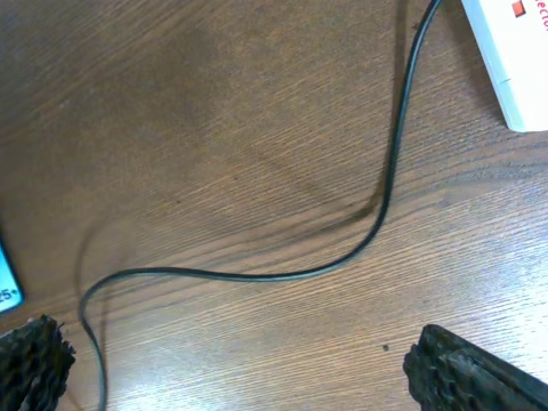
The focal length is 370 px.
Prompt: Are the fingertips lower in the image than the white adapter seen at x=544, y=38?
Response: Yes.

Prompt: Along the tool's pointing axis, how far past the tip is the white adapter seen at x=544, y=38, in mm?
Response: 118 mm forward.

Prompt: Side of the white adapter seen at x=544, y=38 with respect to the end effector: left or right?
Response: That's right.

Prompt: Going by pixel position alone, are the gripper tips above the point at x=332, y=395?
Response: Yes.

